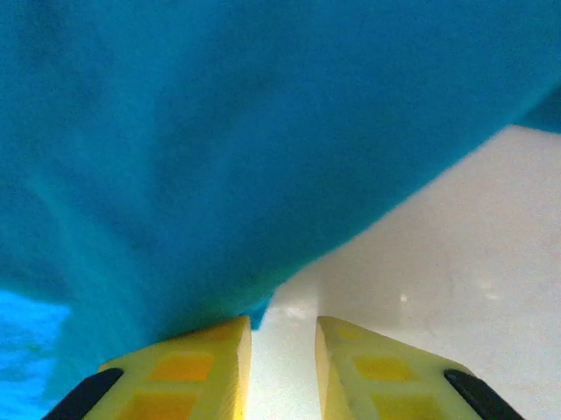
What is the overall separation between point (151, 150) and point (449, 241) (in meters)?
0.076

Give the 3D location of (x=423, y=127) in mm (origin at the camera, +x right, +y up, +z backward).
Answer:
(30, 17, -72)

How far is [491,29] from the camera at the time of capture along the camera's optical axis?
0.208 feet

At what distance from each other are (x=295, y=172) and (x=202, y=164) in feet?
0.074

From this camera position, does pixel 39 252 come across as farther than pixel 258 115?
Yes

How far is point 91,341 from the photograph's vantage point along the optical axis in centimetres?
11.0

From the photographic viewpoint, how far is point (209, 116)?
7.8 cm

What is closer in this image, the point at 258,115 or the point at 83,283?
the point at 258,115

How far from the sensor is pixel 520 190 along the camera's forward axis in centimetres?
7.9

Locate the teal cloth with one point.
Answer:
[229,149]

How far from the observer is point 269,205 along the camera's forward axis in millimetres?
82

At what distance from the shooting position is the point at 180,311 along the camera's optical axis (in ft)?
0.307

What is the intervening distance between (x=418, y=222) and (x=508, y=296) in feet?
0.102

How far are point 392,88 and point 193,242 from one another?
5.9cm

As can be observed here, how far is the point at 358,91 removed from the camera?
0.071 m

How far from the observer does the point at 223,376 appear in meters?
0.063

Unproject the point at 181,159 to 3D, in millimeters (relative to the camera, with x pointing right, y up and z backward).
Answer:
(-23, 12, -82)

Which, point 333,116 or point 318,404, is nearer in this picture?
point 333,116
